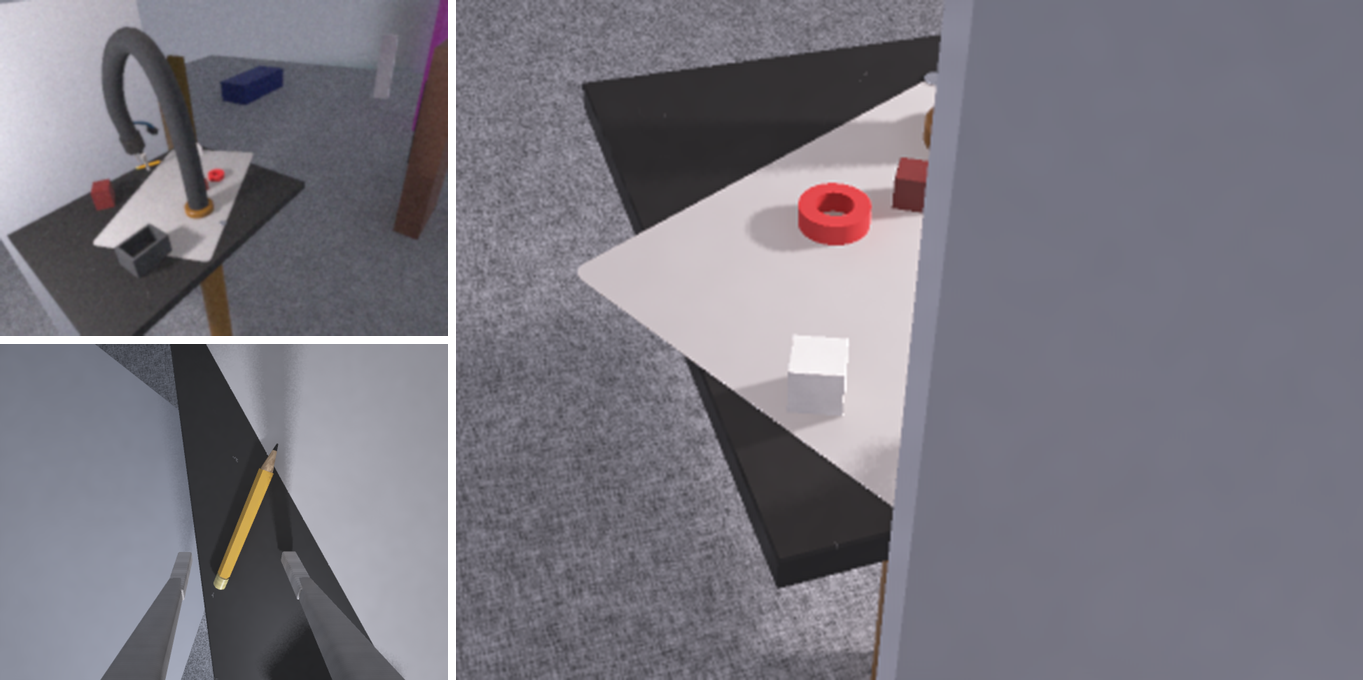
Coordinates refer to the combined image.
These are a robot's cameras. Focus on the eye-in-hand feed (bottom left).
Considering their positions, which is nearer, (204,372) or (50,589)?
(204,372)

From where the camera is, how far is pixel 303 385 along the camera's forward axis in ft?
0.341

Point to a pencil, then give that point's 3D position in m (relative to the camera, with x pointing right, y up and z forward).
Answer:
[245,519], at (0.014, -0.005, 0.118)

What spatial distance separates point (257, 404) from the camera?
0.360 feet

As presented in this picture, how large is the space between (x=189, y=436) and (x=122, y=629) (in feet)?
1.106

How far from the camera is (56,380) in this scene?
21.7 centimetres

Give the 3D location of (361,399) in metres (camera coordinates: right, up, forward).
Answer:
(0.077, 0.063, 0.101)

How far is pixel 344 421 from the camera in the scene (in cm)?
10.5

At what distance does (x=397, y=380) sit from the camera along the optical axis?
9.7 centimetres

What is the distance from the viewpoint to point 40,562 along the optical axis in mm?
192

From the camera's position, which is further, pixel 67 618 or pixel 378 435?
pixel 67 618

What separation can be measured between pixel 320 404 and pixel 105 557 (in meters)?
0.319

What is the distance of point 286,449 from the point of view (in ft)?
0.371

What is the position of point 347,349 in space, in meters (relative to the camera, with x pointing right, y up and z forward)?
(0.066, 0.087, 0.097)

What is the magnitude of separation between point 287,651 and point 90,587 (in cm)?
25.5

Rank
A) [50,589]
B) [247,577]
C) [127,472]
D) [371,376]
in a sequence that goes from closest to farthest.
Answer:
1. [371,376]
2. [247,577]
3. [50,589]
4. [127,472]

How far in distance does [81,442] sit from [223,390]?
236 millimetres

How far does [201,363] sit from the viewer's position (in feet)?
0.360
